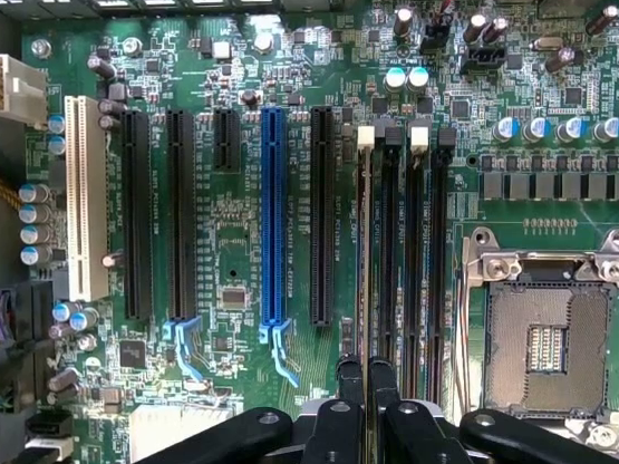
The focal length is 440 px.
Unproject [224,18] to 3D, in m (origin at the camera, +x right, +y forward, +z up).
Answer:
(-0.036, 0.192, 0.092)

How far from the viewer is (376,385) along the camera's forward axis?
0.128 metres

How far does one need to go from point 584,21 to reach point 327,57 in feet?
0.350

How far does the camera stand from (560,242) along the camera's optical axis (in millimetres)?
180

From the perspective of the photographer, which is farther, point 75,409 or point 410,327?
point 75,409

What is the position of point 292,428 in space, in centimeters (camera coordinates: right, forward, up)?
(-0.4, 10.2, -4.6)

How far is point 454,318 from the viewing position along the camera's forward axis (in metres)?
0.184

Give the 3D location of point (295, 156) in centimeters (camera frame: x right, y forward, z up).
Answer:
(-0.6, 19.1, 3.2)

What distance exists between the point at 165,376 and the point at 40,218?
0.090 metres

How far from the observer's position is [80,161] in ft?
0.605

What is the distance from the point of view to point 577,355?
17.9 centimetres

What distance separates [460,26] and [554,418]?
6.71 inches

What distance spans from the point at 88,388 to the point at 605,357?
229 mm

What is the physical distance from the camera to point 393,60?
0.185 metres

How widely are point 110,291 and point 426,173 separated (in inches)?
5.88

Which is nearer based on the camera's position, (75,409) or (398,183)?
(398,183)

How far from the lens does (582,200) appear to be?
6.96 inches

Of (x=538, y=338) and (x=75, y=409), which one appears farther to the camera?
(x=75, y=409)

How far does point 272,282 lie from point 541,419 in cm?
12.9

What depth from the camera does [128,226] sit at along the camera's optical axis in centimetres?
19.2

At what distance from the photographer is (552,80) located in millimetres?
178
